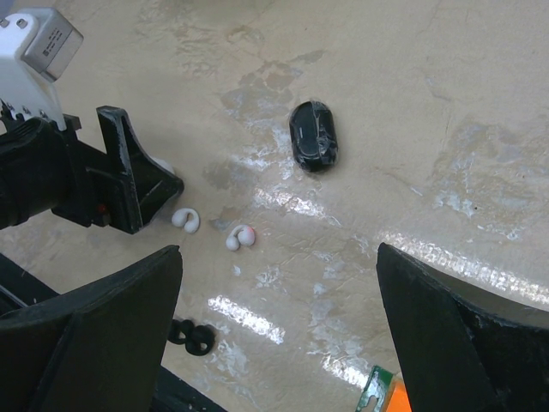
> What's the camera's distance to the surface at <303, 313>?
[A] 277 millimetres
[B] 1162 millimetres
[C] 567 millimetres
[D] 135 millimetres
[A] 277 millimetres
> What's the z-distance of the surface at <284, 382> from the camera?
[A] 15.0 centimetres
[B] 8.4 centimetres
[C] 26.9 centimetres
[C] 26.9 centimetres
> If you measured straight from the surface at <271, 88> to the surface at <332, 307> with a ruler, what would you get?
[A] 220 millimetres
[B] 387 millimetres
[A] 220 millimetres
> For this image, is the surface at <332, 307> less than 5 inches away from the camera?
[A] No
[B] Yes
[A] No
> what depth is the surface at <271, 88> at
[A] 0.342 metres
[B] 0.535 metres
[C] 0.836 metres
[A] 0.342 metres
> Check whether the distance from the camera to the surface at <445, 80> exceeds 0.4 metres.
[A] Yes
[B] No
[B] No
